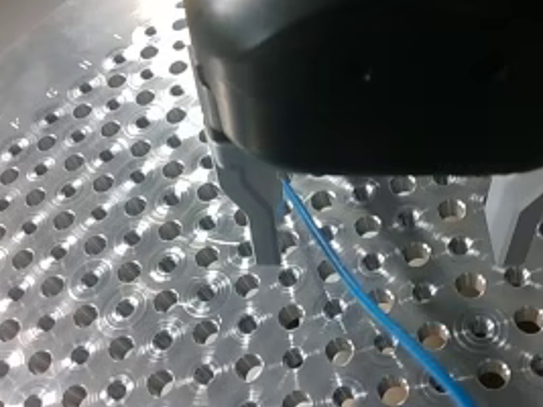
How much more distant from the viewpoint is pixel <196, 163> than pixel <468, 218>, in meters? Answer: Roughly 0.05 m.
What's the distance from my viewpoint to pixel <92, 11>, in meters? Answer: Roughly 0.32 m.
Is pixel <302, 230> more distant from the camera than 0.1 m? Write 1 for yes and 0 for no. Answer: 1
Estimate the real-world distance between pixel <302, 230> and pixel <143, 401>. Use meters. Answer: Roughly 0.07 m.
